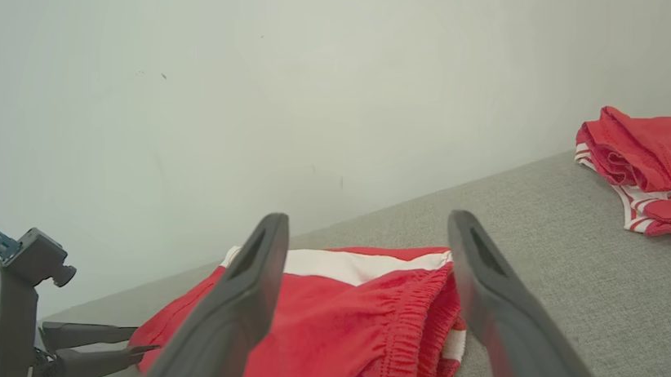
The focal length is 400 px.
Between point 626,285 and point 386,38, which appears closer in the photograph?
point 626,285

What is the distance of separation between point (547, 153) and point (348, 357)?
1.713ft

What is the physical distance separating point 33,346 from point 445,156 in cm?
52.5

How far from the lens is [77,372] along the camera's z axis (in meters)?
0.316

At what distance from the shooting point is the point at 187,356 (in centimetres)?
6.9

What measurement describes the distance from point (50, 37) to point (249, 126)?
12.59 inches

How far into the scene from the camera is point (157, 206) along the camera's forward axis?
72.0 centimetres

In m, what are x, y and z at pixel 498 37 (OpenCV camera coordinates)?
(0.225, -0.210, 0.542)

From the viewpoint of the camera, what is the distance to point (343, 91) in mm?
602

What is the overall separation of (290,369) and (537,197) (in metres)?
0.277

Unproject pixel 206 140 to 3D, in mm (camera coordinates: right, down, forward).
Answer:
(-201, -74, 662)

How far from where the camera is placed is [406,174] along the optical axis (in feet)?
2.071

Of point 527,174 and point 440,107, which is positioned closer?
point 527,174

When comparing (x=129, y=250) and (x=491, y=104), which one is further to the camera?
(x=129, y=250)

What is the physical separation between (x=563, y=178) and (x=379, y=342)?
0.292m

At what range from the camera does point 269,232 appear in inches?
4.02

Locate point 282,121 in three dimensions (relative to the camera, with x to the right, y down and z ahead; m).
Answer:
(-0.080, -0.101, 0.633)

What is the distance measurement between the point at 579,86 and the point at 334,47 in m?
0.356

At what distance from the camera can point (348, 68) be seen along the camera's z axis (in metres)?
0.589

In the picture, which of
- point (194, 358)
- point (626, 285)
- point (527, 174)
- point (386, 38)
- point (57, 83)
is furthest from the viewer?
point (57, 83)

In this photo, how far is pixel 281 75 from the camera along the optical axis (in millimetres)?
608

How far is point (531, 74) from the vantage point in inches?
21.67

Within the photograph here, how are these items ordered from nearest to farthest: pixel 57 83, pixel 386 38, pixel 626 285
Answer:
pixel 626 285
pixel 386 38
pixel 57 83
